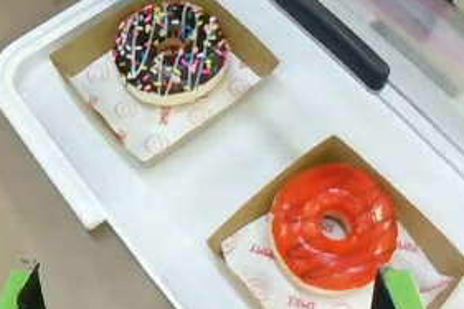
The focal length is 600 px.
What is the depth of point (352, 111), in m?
0.485
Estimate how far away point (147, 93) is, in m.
0.464
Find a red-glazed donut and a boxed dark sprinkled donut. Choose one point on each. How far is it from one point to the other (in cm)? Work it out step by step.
Red-glazed donut: at (329, 265), depth ≈ 38.9 cm
Boxed dark sprinkled donut: at (149, 124), depth ≈ 47.8 cm
Offset across the image ≈ 15.8 cm
Depth offset = 47.8 − 38.9 = 8.9 cm
Distance = √(offset across the image² + depth offset²) = √(15.8² + 8.9²) = 18.1 cm
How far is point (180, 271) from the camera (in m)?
0.418
